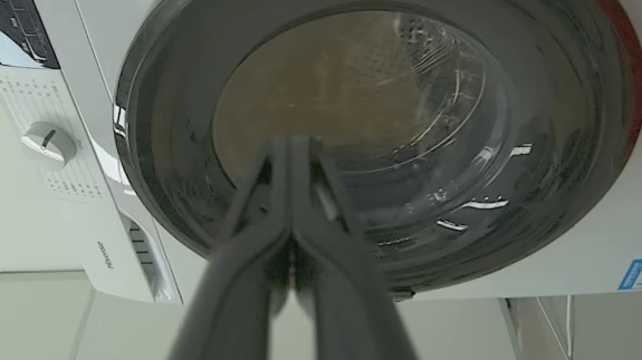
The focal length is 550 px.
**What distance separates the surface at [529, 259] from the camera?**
Its depth is about 71.2 centimeters.

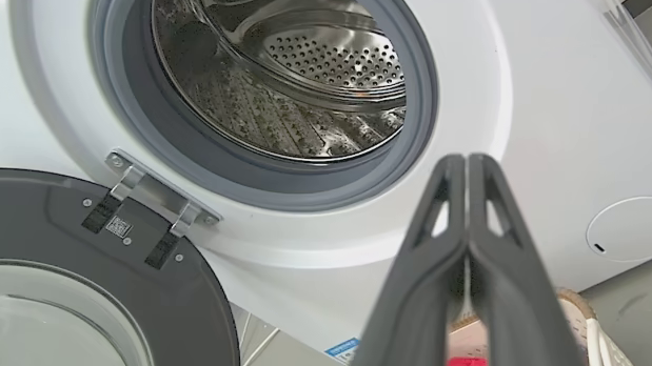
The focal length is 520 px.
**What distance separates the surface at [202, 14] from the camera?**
Its depth is about 90.6 centimeters.

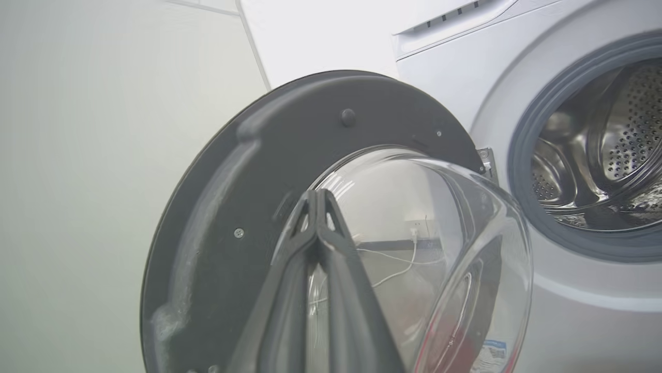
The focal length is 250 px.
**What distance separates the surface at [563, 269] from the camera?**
Its depth is about 41.9 centimeters.

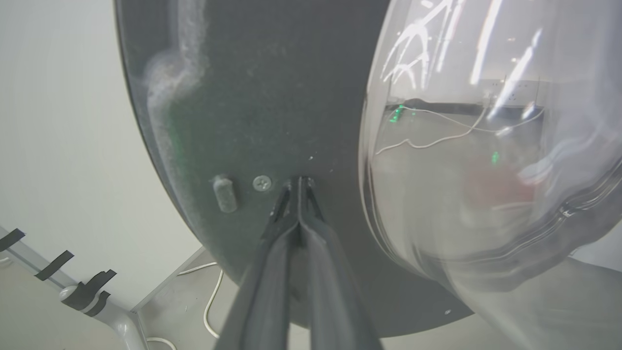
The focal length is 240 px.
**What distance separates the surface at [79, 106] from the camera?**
Its depth is about 36.5 centimeters.

